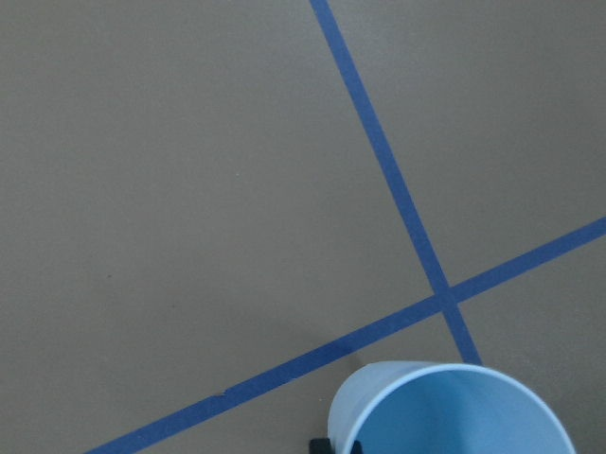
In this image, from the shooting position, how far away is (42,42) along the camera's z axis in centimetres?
24.0

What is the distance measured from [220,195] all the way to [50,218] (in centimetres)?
8.8

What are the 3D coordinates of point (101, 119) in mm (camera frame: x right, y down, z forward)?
(-110, -60, 239)

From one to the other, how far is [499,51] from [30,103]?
27.8 cm

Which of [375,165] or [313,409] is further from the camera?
[375,165]

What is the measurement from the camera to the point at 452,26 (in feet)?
0.903

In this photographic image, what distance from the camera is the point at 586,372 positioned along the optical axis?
0.260m

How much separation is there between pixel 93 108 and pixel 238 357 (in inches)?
6.16

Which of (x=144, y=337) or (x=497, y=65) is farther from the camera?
(x=497, y=65)

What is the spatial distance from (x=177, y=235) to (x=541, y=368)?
222 mm

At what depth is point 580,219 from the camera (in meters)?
0.271

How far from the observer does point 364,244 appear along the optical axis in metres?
0.251

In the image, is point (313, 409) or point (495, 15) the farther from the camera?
point (495, 15)

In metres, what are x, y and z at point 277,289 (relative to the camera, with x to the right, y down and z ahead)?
(-0.014, 0.034, 0.241)

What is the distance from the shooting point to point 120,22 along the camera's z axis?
0.247 m

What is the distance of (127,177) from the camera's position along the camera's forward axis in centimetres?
23.8

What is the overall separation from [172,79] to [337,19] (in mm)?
105

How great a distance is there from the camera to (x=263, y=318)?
0.783 feet

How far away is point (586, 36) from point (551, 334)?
196 mm

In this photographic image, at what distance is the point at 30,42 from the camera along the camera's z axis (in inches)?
9.42

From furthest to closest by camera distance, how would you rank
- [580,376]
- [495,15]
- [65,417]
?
[495,15] → [580,376] → [65,417]

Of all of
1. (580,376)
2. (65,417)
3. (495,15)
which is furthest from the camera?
(495,15)

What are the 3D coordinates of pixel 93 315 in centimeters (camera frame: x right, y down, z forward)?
(-10.8, 4.5, 22.7)
